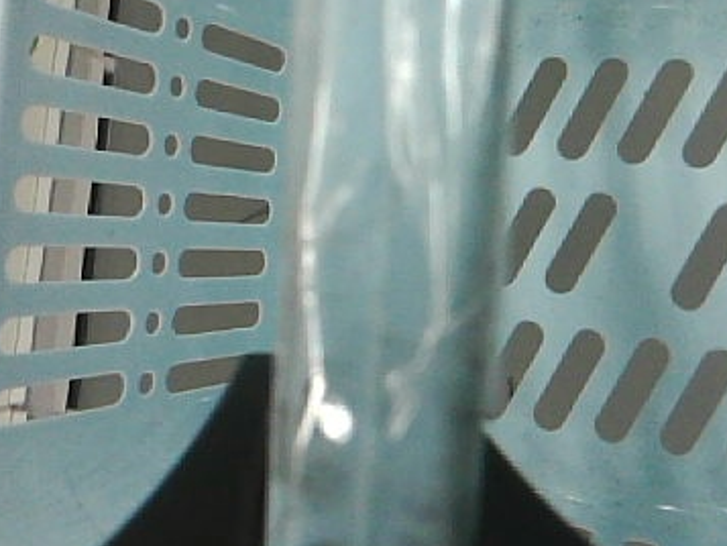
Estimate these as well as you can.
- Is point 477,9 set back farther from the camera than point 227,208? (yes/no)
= no
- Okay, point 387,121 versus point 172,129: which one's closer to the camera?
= point 387,121
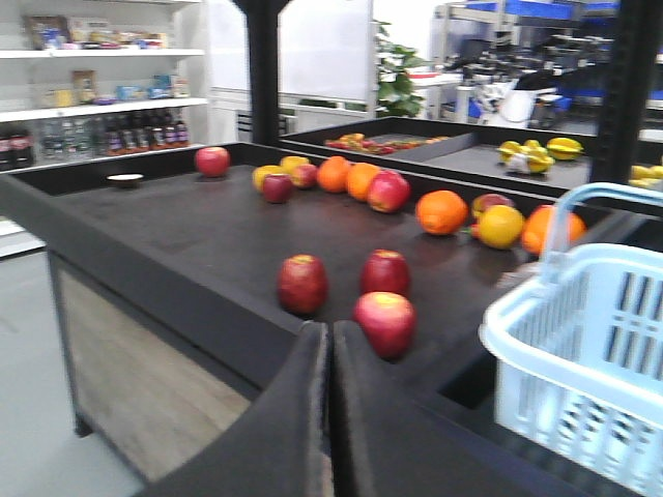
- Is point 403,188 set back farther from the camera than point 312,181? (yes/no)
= no
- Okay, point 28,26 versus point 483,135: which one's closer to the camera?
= point 483,135
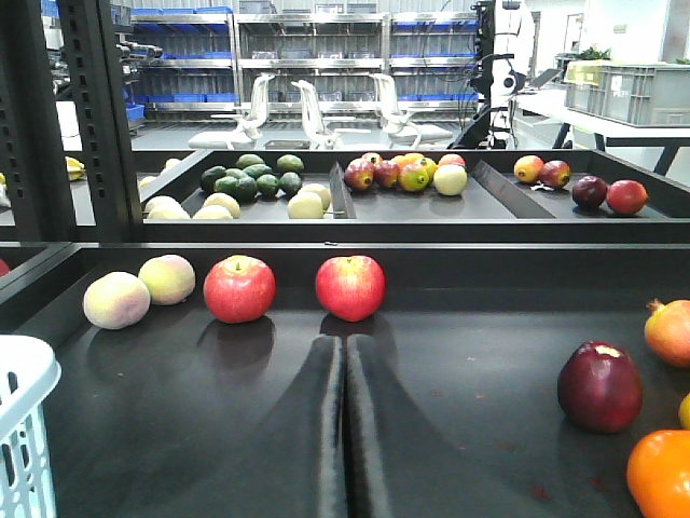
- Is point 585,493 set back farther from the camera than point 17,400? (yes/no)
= yes
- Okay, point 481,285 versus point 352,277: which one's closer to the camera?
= point 352,277
